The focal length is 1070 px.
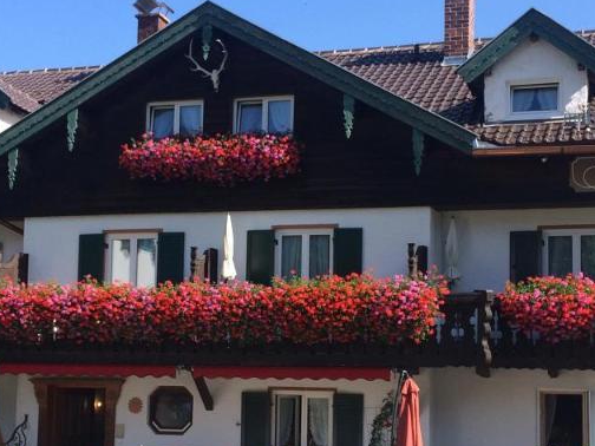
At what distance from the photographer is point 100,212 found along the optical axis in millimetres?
20645

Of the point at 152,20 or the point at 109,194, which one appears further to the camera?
the point at 152,20

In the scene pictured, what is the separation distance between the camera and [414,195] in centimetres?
1902

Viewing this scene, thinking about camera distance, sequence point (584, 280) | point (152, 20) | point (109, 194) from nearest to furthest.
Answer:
1. point (584, 280)
2. point (109, 194)
3. point (152, 20)

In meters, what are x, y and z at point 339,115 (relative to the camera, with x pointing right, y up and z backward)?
(0.76, 1.98, -19.77)

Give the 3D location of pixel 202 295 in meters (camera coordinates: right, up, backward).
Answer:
(-1.63, -1.24, -18.15)

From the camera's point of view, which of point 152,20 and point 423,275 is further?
point 152,20

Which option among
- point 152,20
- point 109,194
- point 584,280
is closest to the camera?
point 584,280

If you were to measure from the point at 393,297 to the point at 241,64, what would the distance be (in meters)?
5.97

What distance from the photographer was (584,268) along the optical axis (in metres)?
18.8

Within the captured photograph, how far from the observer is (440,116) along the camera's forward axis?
19.1m

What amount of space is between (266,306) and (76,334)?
3.66m

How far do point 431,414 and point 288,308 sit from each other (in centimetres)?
338

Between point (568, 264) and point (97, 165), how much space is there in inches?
358

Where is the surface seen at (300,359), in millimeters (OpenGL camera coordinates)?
(47, -2303, -17906)

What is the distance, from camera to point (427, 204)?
1888 centimetres

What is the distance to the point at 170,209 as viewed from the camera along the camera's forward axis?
20.3m

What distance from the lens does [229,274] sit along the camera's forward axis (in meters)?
19.4

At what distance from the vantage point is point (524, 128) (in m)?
18.9

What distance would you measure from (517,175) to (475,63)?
2.21 m

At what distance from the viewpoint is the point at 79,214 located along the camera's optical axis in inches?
816

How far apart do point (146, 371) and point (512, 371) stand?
21.1 feet

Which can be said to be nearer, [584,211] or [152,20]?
[584,211]
